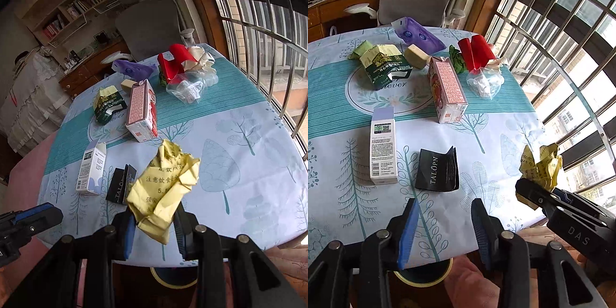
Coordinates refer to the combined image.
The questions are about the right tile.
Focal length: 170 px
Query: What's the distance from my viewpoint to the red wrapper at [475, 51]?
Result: 32.1 cm
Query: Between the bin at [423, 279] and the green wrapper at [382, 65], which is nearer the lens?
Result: The green wrapper
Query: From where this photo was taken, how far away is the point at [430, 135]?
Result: 26.7 cm
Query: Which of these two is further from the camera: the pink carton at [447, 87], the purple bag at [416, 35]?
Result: The purple bag
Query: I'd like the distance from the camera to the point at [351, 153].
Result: 21.0 cm
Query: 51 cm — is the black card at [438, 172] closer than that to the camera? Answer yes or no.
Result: Yes
